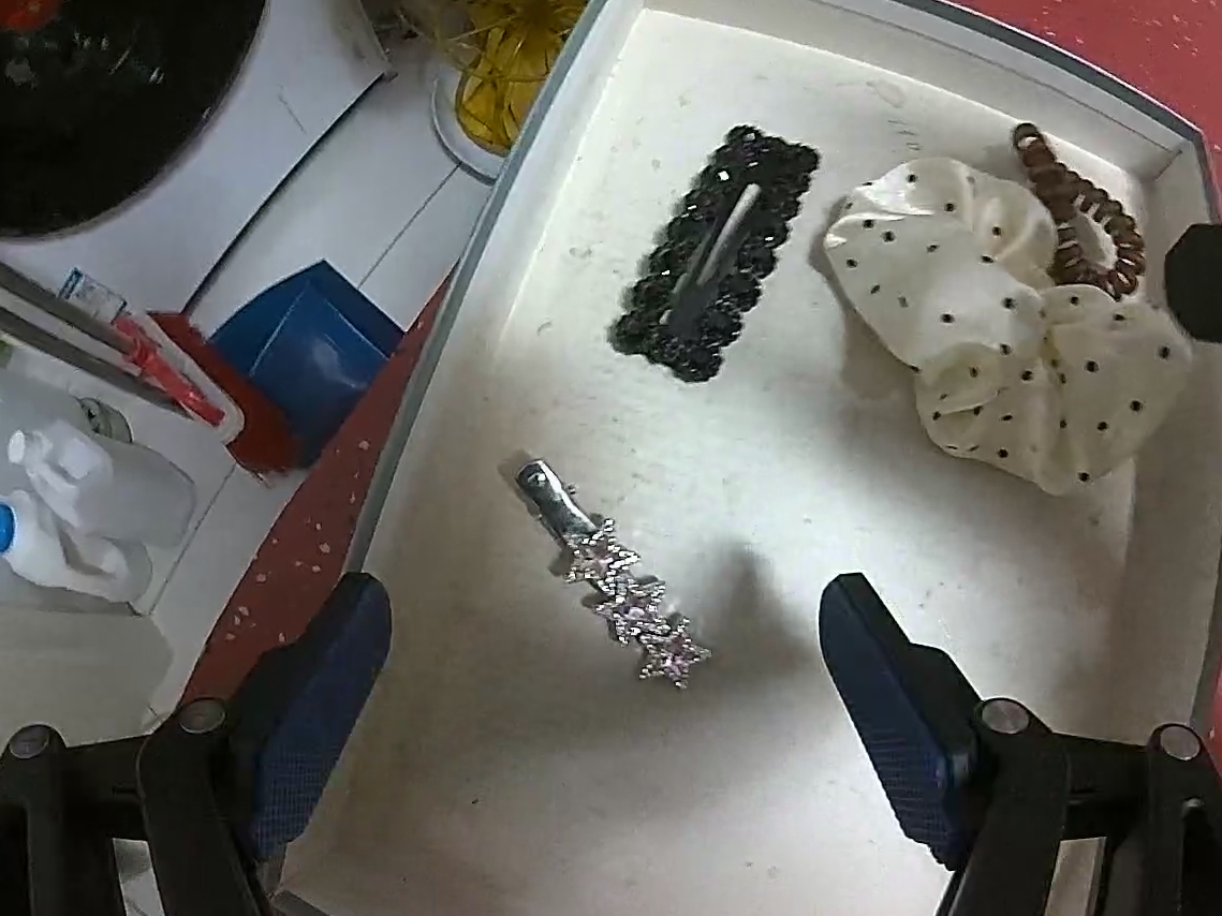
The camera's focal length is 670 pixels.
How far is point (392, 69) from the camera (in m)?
0.898
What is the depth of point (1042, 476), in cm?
13.2
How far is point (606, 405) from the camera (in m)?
0.166
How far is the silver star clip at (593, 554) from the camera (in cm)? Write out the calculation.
Actual size ≈ 6.5 cm
Edge pixels: (525, 464), (689, 680)
Size in the image = √((689 − 525)² + (680 − 464)²) = 271 px
Depth = focal length × actual size ÷ size in the image = 670 × 6.5 ÷ 271 = 16.1 cm
